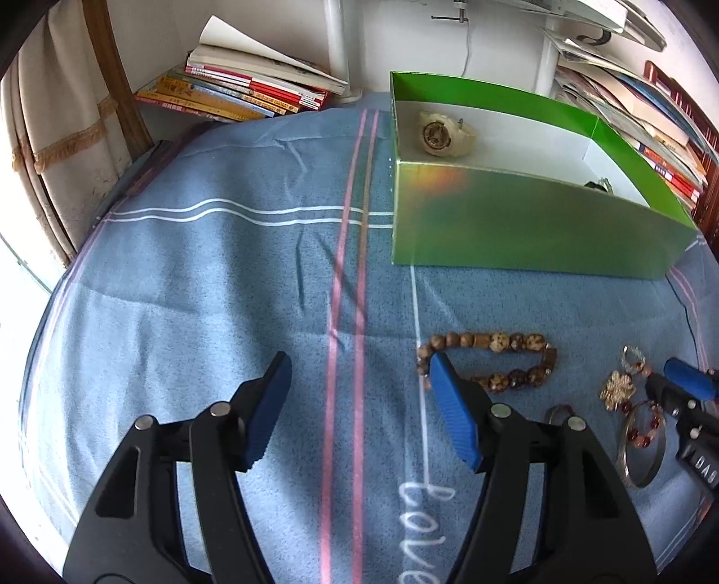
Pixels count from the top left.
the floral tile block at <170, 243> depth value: not found
the green box at <516, 220> observed depth: 12.5 cm
depth to the surface at <261, 368>: 13.3 cm
